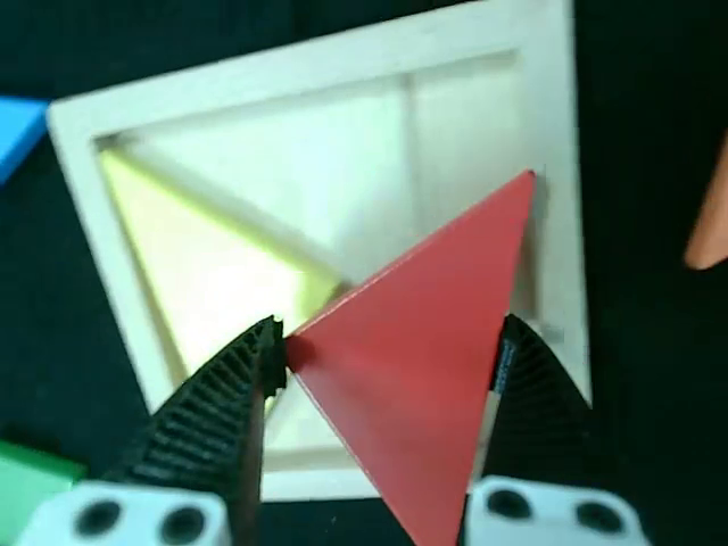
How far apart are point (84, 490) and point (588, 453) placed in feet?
0.26

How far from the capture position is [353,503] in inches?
6.62

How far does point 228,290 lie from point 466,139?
0.251 feet

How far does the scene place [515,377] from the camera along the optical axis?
101mm

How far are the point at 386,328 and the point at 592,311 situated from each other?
0.06m

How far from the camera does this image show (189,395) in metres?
0.10

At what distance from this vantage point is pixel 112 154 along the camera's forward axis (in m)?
0.14

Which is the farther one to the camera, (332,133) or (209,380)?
(332,133)

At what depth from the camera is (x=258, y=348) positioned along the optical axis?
111 mm

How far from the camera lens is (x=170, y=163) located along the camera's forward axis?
141mm

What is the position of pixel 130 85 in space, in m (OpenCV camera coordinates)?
(-0.060, -0.047, 0.137)

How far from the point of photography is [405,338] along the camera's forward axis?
4.56 inches

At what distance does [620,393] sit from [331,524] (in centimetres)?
10.1

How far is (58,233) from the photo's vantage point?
157 millimetres

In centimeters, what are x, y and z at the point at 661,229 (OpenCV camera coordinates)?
(7.2, -0.9, 12.4)

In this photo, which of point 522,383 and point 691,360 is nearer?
point 522,383
